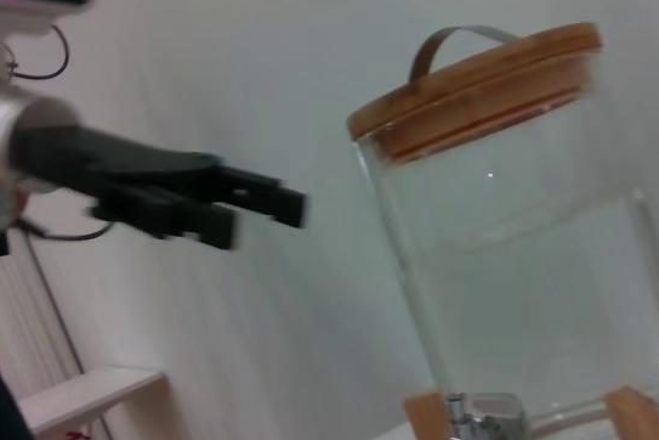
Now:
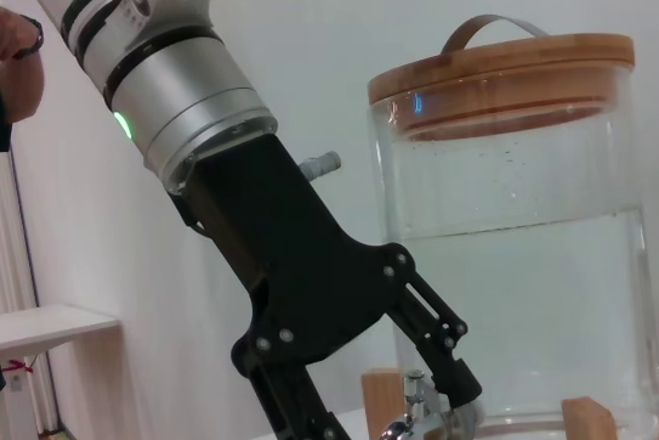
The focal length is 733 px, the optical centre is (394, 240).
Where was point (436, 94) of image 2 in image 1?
[414, 120]
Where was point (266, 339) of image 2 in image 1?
moved
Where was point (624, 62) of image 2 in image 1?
[591, 48]
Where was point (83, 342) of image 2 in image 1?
[133, 400]
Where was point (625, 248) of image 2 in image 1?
[633, 230]
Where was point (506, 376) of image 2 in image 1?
[543, 380]
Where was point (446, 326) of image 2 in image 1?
moved
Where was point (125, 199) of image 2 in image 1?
[142, 256]
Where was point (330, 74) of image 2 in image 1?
[311, 99]
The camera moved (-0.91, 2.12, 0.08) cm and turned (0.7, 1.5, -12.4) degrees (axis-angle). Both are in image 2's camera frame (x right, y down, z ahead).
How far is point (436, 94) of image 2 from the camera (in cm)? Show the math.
Match in image 1: (414, 120)
Lens distortion: small
Without the rotation = (414, 120) rotated by (-0.7, -1.5, 12.4) degrees = (419, 134)
Shift in y = 134 − 94 = 40 px
Pixels from centre = 134 − 240 = -106 px
Depth = (focal length × move down − pixels from centre × move ahead) / shift = (733 × 2.12 − (-106) × 0.08) / 40 = (1553.96 − (-8.48)) / 40 = 1562.44 / 40 = 39.1 cm
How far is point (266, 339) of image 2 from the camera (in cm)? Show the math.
Match in image 1: it moved, so can't triangulate
Depth ≈ 29.1 cm
